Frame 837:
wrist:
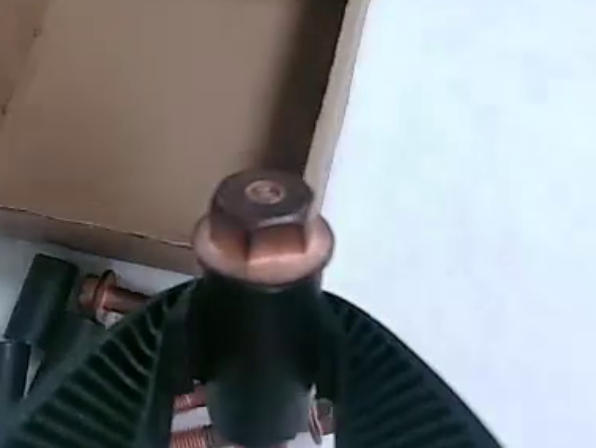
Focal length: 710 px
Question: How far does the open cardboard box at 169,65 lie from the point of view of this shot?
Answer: Approximately 31.1 cm

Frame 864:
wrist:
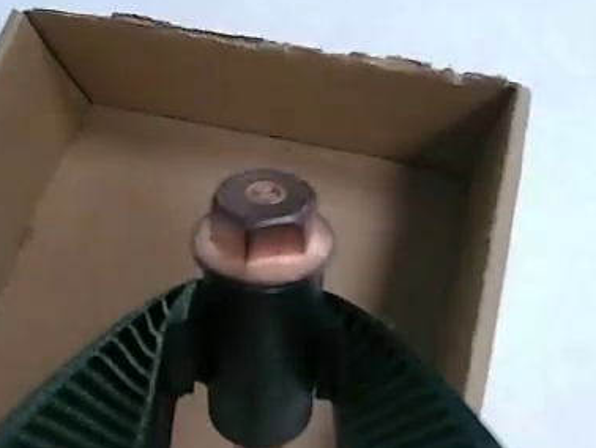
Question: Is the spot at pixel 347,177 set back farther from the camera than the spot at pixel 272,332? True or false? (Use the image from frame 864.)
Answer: True

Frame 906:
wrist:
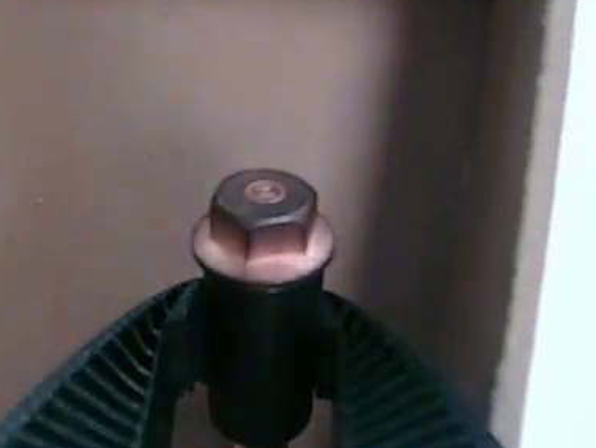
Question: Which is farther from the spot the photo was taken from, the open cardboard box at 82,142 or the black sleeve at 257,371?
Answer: The open cardboard box

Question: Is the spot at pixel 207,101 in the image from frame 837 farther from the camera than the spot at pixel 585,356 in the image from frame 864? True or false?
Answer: True

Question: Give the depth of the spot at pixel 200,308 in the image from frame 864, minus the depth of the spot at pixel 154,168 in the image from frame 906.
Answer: -4.5 cm

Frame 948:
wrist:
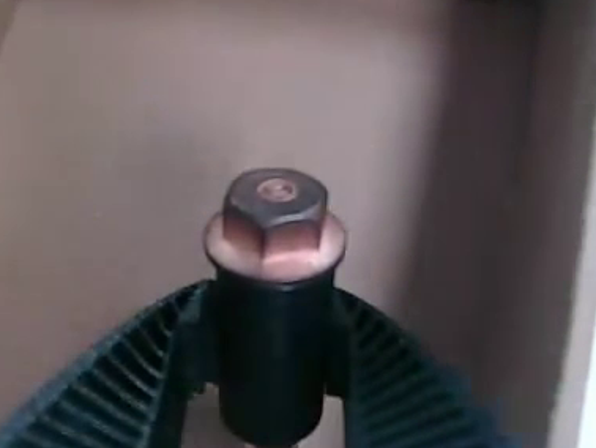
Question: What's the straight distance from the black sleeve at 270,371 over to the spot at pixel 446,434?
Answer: Approximately 3.4 cm

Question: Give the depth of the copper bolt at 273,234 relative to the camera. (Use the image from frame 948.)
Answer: Approximately 10.5 cm

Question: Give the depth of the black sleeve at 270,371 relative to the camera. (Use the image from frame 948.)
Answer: Approximately 11.8 cm

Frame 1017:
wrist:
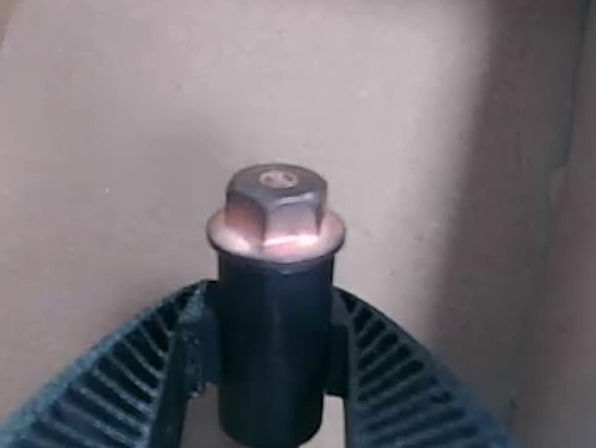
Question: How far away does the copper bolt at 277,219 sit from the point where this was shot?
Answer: Approximately 10.6 cm

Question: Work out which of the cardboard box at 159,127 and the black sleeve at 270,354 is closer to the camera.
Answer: The black sleeve

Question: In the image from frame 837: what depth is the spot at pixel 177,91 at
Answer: Approximately 30.6 cm

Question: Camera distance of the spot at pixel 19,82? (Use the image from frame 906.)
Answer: Approximately 18.2 cm

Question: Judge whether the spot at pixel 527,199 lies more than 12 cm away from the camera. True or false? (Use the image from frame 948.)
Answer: True

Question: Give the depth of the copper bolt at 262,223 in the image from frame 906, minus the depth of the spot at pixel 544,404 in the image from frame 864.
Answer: -9.5 cm

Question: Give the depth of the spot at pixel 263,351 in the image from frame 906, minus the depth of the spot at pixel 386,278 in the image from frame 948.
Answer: -4.8 cm

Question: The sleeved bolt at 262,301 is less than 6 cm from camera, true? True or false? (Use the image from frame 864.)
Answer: False

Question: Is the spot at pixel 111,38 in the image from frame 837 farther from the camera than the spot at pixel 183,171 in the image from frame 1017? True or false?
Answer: True

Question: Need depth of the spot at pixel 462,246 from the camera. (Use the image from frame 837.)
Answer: Approximately 27.8 cm

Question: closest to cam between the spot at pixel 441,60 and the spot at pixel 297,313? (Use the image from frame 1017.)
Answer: The spot at pixel 297,313

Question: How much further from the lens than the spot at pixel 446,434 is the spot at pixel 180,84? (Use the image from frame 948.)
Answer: Approximately 9.2 cm

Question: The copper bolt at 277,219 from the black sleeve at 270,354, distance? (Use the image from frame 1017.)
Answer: Approximately 2.4 cm

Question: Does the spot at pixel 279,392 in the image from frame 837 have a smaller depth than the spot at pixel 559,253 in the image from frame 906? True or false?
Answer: True

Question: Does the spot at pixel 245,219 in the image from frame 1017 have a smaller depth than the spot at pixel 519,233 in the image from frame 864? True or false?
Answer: True

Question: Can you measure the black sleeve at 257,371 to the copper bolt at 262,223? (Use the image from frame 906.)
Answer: Approximately 2.9 cm

